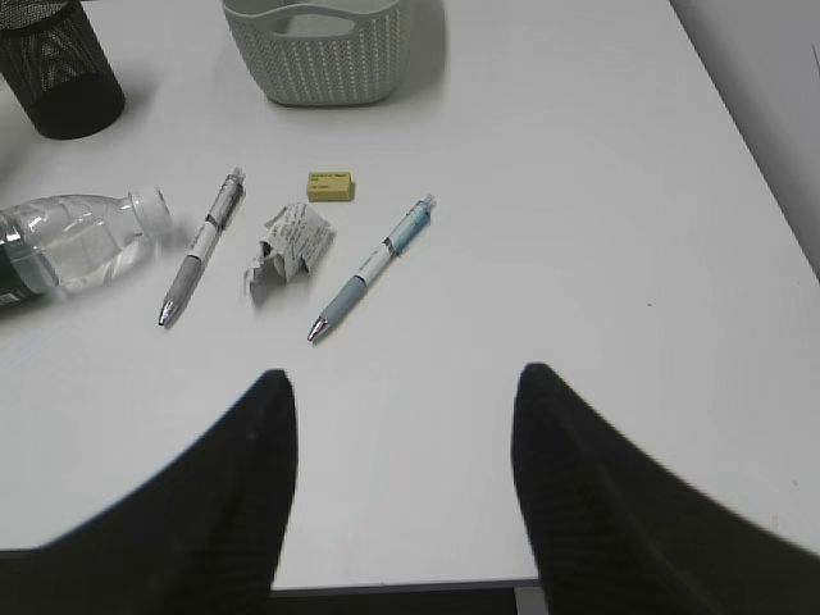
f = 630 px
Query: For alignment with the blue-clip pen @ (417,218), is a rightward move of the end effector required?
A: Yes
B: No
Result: A: Yes
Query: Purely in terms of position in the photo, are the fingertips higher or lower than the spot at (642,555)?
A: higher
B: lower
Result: A: higher
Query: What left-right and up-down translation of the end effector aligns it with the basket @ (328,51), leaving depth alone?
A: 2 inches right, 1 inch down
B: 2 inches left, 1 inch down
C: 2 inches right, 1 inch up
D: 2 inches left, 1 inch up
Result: D: 2 inches left, 1 inch up
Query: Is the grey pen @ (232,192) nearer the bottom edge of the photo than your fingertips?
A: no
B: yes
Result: A: no
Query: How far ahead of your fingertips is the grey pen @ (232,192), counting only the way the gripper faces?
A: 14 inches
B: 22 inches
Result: A: 14 inches
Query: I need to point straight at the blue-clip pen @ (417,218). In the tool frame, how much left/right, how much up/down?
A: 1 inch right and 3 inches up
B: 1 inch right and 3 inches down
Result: B: 1 inch right and 3 inches down
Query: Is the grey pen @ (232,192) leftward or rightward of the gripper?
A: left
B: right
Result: A: left
